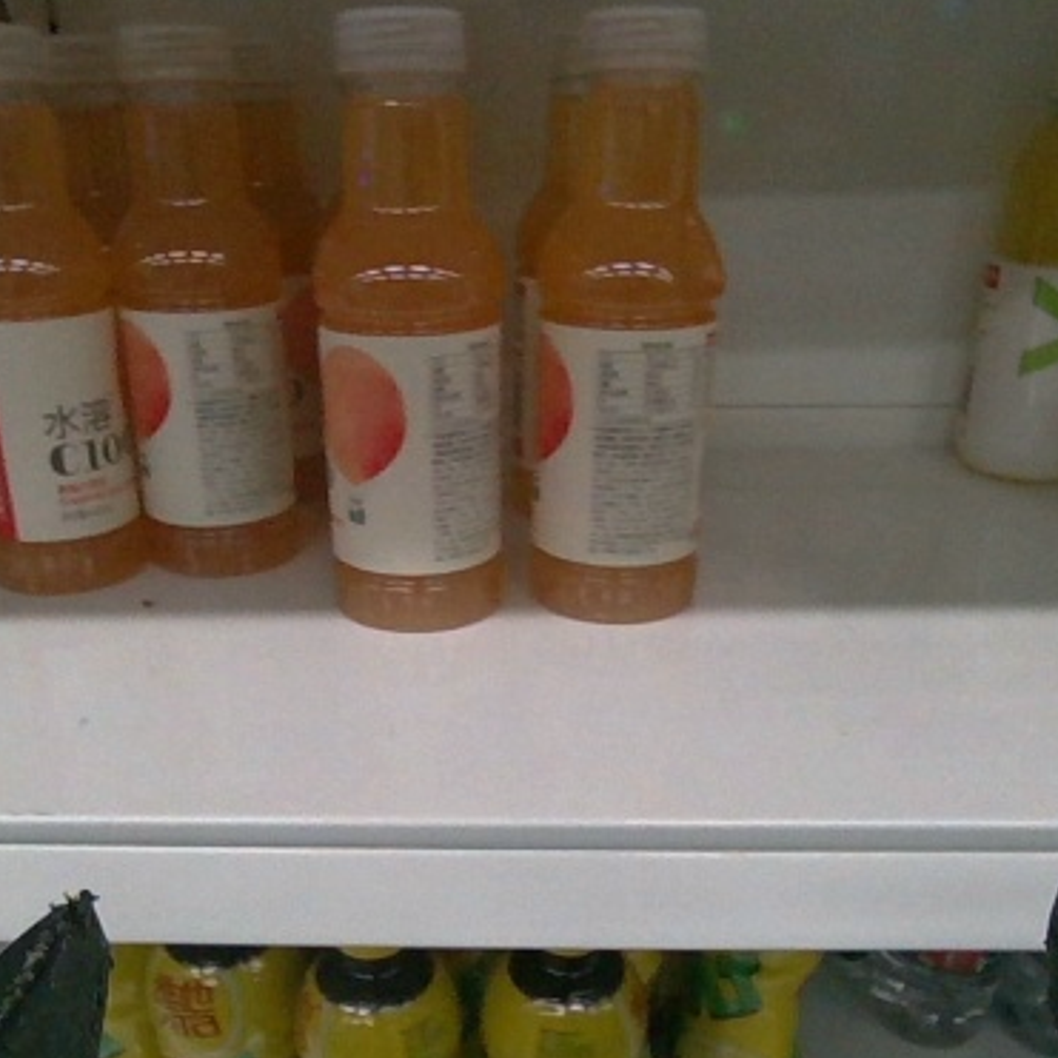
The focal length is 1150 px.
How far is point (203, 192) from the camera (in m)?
0.40
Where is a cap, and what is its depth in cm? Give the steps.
Pixel: (375, 38)
Opposite edges: (335, 39), (463, 39)
Size in the image = 463 - 335 = 128 px
Physical size ≈ 3.8 cm
Depth = focal length × physical size / size in the image = 1150 × 3.8 / 128 = 34.1 cm
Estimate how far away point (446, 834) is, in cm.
31.1
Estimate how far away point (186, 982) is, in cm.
45.0
